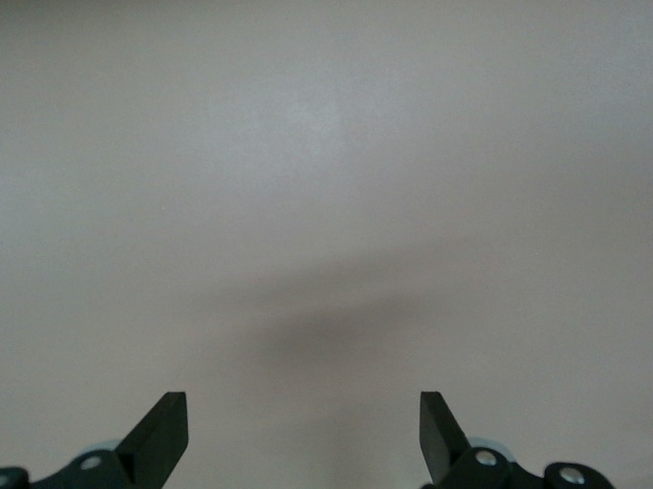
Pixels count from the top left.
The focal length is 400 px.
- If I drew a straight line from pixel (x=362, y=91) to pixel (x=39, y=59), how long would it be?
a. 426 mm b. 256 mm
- a
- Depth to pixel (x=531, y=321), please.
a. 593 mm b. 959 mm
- a
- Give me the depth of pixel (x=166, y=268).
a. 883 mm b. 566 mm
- b
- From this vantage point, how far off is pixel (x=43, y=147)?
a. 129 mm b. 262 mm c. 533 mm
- c
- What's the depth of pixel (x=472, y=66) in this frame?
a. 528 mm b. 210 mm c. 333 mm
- a
